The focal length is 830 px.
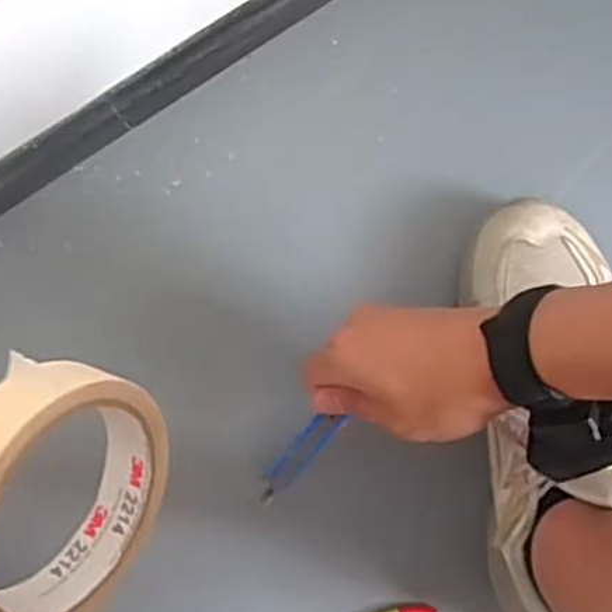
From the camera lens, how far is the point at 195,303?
0.598m

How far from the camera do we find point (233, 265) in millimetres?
588

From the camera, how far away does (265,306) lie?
1.944 ft

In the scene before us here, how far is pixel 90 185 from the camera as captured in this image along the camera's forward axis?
1.875 feet

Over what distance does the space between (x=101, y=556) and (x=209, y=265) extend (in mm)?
275

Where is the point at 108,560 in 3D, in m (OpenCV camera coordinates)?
(-0.077, 0.097, 0.345)

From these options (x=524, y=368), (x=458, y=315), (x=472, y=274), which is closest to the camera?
(x=524, y=368)

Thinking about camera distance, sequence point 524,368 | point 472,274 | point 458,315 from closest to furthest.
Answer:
point 524,368 < point 458,315 < point 472,274

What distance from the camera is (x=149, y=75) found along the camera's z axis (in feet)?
1.649

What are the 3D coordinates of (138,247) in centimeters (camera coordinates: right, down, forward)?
(-11.8, -4.5, 58.7)

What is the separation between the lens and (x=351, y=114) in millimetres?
592

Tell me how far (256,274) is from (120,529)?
26.4 centimetres

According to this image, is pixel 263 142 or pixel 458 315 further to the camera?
pixel 263 142

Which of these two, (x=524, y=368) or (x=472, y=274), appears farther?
(x=472, y=274)

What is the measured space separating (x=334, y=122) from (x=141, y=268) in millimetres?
174

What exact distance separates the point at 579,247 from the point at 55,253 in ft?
1.175

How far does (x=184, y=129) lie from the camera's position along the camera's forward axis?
56.7cm

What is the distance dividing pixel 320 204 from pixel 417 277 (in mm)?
90

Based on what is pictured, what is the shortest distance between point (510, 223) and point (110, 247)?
0.277m

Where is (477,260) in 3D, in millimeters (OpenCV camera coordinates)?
(116, -34, 558)

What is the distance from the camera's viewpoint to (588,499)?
46.6 centimetres

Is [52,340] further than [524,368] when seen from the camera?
Yes

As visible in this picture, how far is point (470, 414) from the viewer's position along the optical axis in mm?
443
